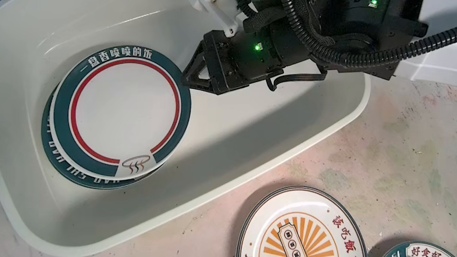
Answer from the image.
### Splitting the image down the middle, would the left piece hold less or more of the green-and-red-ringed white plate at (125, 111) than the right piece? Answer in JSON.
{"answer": "more"}

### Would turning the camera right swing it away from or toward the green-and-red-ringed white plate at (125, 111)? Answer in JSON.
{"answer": "away from"}

